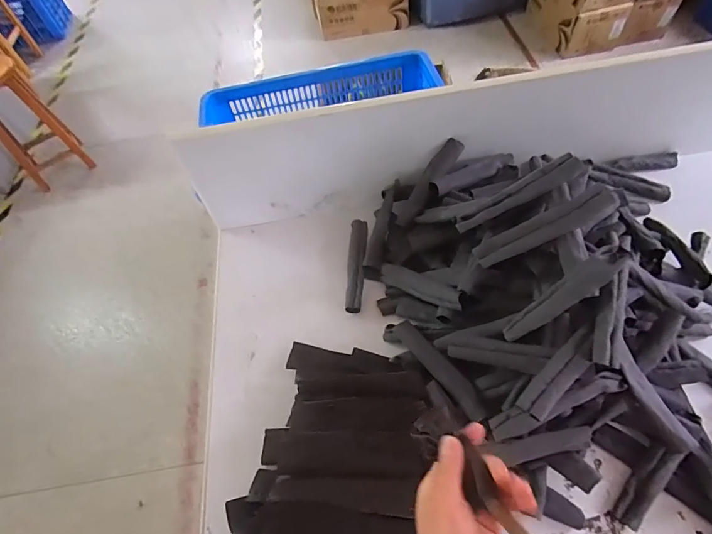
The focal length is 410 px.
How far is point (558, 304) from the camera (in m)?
0.55
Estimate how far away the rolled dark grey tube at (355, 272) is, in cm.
78.8
